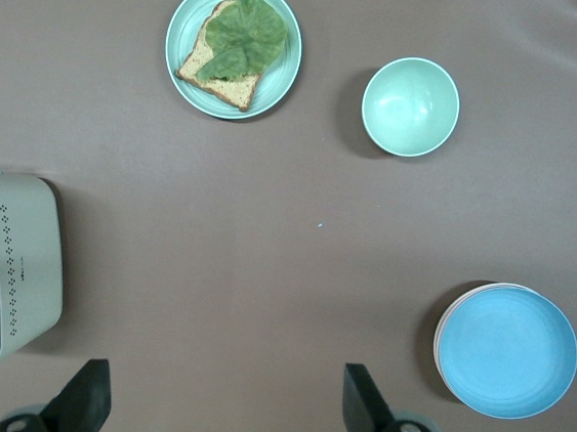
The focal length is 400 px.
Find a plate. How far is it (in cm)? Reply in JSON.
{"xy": [195, 9], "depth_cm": 58.5}
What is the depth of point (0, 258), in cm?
47.7
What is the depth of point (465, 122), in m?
0.598
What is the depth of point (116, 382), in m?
0.658
